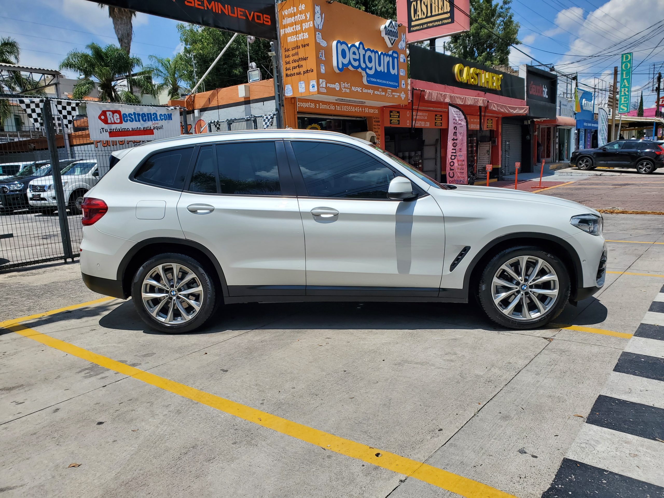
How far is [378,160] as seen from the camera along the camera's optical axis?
15.1 ft

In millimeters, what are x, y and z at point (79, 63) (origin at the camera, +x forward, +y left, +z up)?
(28422, 14512, 10662)

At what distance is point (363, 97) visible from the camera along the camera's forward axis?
14.5 metres

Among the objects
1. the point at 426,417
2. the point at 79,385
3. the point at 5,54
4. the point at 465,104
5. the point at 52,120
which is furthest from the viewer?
the point at 5,54

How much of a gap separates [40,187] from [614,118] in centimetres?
4716

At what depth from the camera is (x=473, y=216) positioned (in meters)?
4.42

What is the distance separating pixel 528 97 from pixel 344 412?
28259 mm

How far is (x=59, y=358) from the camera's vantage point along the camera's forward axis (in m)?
4.36

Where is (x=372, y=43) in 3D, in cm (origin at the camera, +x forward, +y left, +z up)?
(1491, -123, 619)

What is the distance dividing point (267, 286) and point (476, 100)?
1781 centimetres

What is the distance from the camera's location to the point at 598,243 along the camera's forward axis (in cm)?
446

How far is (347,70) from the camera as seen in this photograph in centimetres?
1384

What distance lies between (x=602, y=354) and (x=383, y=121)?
45.6 feet

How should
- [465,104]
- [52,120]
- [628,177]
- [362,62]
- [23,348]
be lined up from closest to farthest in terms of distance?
[23,348] → [52,120] → [362,62] → [465,104] → [628,177]

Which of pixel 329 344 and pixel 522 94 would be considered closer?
pixel 329 344

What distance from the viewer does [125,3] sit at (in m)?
8.73

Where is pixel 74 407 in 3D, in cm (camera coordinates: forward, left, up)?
(344, 179, -110)

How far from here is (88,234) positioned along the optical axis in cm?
486

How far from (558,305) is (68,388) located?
4.17 metres

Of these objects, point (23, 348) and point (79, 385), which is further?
point (23, 348)

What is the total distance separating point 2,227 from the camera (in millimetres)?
7871

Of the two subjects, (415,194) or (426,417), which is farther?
(415,194)

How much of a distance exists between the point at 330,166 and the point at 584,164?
29236mm
